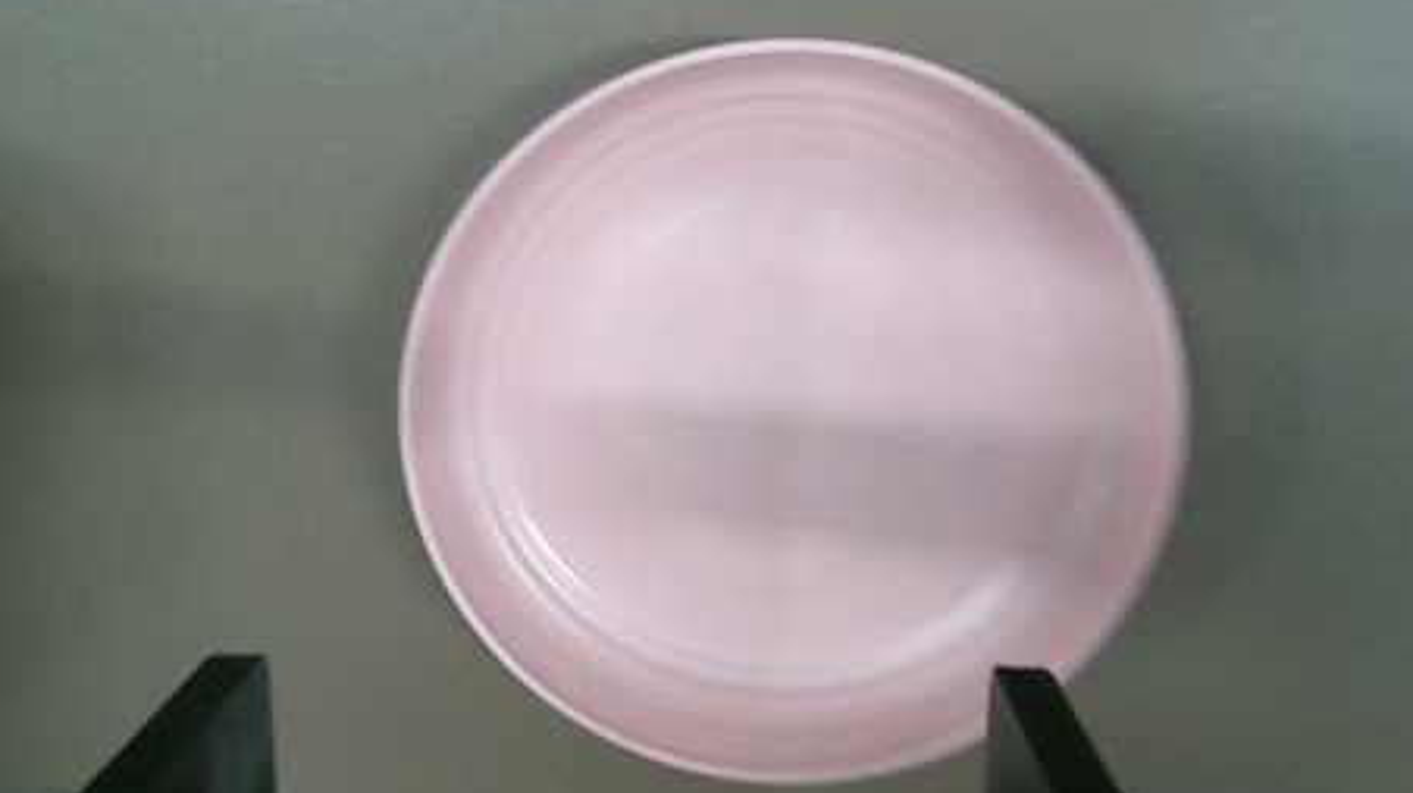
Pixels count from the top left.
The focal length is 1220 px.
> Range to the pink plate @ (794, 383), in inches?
13.0 inches.
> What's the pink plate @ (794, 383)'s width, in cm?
20.2 centimetres.
